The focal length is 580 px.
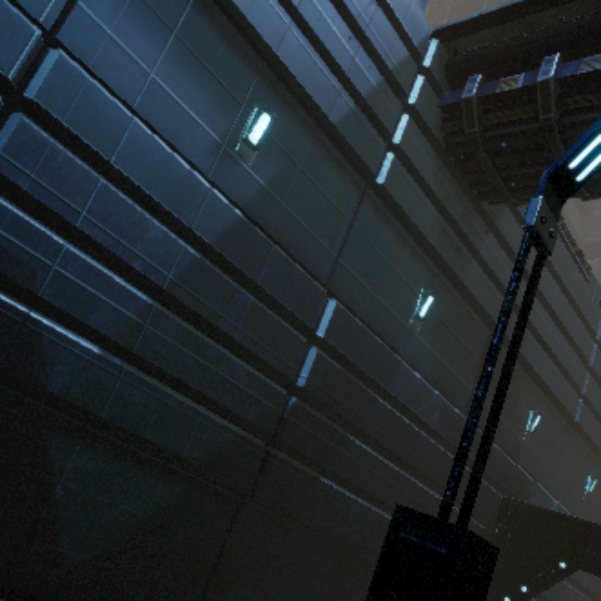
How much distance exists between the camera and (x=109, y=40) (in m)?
7.10

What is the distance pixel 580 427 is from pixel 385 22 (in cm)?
1410

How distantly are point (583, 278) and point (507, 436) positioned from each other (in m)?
6.81

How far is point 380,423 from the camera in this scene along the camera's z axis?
11.6m

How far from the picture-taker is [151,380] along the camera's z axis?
7.59m

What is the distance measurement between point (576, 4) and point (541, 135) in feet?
7.26

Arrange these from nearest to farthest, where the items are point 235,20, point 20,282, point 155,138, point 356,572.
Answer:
point 20,282
point 155,138
point 235,20
point 356,572

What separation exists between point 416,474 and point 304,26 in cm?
905

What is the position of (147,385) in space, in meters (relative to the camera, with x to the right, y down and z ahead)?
(-2.06, 1.15, 7.50)

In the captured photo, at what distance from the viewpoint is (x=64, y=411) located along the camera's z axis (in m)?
6.80

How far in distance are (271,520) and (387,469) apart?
9.98ft

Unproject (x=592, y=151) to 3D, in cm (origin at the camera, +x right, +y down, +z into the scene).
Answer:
(201, -105, 465)

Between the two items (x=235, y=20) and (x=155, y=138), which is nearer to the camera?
(x=155, y=138)

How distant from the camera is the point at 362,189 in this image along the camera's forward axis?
1119cm

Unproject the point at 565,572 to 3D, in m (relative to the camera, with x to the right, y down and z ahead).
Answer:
(5.78, 6.19, 14.44)

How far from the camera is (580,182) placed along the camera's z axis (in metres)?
4.76

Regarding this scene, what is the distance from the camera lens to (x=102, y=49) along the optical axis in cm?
702

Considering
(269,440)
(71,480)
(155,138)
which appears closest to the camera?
(71,480)

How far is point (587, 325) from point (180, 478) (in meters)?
15.5

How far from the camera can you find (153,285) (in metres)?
7.55

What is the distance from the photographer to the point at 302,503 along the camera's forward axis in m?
9.99

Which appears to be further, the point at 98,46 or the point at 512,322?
the point at 512,322

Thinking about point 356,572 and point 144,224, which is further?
point 356,572
